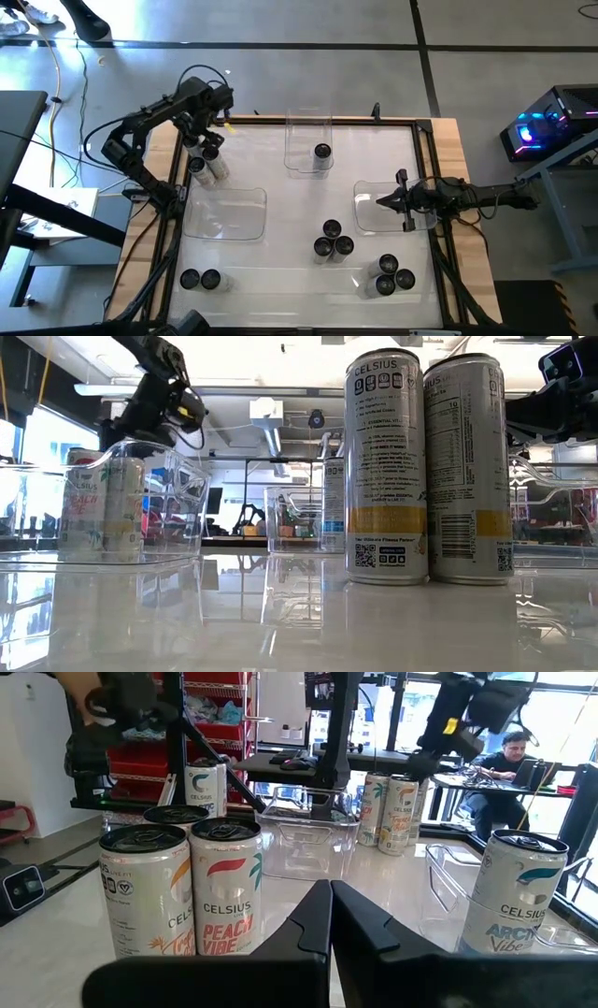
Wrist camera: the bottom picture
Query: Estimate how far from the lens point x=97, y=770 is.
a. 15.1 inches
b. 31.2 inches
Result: b.
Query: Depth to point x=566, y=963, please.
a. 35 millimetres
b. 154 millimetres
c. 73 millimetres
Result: a.
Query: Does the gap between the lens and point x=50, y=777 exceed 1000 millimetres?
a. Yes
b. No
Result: a.
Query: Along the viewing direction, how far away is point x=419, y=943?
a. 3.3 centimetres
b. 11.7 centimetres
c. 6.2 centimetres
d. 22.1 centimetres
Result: c.
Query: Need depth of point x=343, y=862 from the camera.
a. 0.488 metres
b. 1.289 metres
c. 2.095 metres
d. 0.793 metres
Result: a.
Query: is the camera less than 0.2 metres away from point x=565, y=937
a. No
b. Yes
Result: a.
